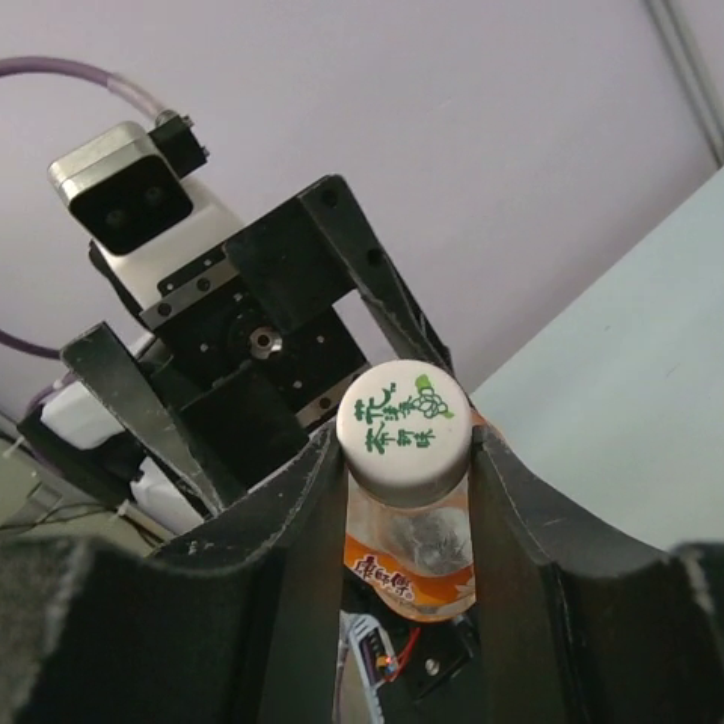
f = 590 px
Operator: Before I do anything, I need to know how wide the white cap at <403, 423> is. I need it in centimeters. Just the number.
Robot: 2.8
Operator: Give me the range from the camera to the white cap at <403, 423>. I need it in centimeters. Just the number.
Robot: 12.6
